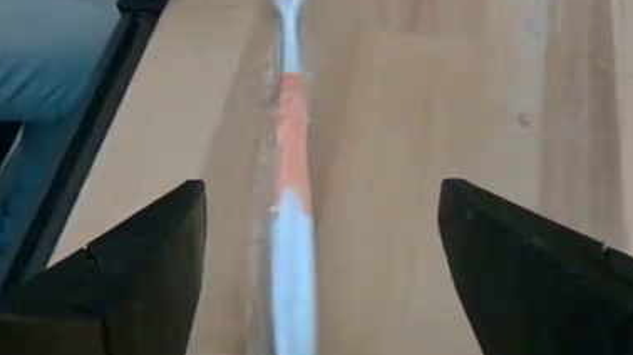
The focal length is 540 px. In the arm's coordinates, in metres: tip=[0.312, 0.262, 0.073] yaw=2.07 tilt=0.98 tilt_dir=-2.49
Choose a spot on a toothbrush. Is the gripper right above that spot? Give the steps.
Toothbrush: pixel (293, 305)
Going straight down, the gripper lands at: (355, 297)
Gap right in the image ≈ -0.019 m
Gap up in the image ≈ -0.002 m
Image right, in the arm's axes = (cos(yaw), sin(yaw)) = (cos(2.07), sin(2.07)) = (-0.479, 0.878)
Image up, in the arm's axes = (-sin(yaw), cos(yaw)) = (-0.878, -0.479)
Move = gap right × image right + gap up × image up = -0.019 × (-0.479, 0.878) + (-0.002) × (-0.878, -0.479) = (0.011, -0.016) m
Goal = tip + move = (0.312, 0.262) + (0.011, -0.016) = (0.323, 0.246) m
Length of the move = √(0.011² + (-0.016)²) = 0.019 m
Lined up (within 0.02 m)? 0.019 < 0.02, so yes
